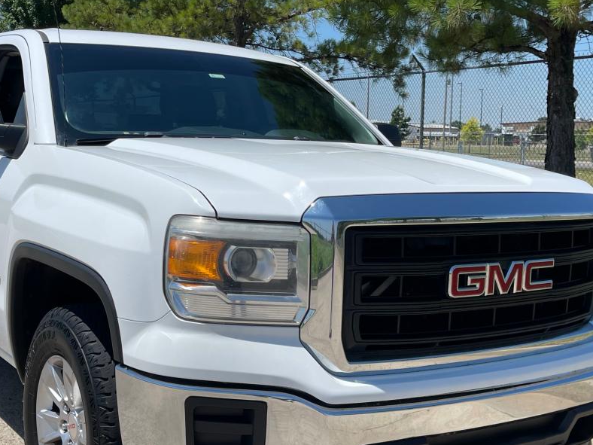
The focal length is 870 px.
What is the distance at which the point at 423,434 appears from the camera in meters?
2.55

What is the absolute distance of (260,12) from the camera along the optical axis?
49.0 feet

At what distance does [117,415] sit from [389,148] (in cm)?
185

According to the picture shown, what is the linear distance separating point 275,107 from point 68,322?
1.79 meters

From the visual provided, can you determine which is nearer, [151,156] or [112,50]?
[151,156]

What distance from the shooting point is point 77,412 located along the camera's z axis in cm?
292

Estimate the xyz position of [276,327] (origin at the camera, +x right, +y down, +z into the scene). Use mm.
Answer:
(-57, 301, 2486)

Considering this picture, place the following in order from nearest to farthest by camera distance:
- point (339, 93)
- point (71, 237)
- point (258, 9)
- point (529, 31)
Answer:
point (71, 237), point (339, 93), point (529, 31), point (258, 9)

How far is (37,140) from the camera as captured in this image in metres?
3.47

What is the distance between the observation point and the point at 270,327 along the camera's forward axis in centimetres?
248

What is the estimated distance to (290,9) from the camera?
14.9m

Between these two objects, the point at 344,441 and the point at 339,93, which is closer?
the point at 344,441

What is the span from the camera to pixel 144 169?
279 centimetres

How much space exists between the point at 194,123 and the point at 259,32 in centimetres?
1249

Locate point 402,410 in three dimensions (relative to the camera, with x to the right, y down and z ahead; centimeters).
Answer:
(31, 54, 250)

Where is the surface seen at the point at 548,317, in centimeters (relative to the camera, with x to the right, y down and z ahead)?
(86, 33, 301)

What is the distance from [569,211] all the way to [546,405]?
2.16ft

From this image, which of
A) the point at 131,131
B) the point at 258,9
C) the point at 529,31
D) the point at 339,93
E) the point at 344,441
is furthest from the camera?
the point at 258,9

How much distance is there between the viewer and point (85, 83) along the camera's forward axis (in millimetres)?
3798

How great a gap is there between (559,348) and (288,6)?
12.6 m

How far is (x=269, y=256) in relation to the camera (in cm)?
251

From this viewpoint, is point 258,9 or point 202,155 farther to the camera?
point 258,9

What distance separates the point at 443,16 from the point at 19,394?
20.6 ft
